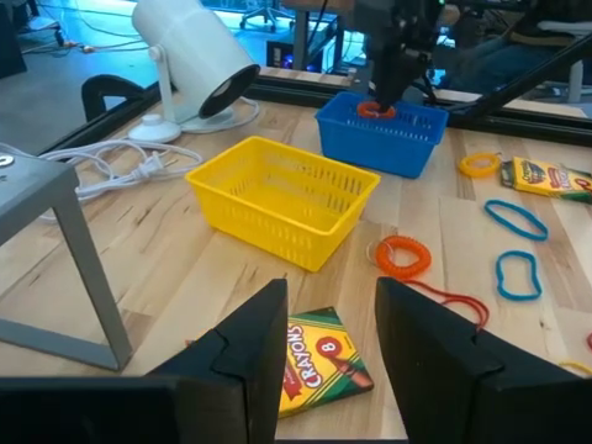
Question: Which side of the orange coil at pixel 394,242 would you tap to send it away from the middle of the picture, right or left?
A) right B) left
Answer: B) left

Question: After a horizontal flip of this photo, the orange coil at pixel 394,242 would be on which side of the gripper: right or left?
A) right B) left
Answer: B) left

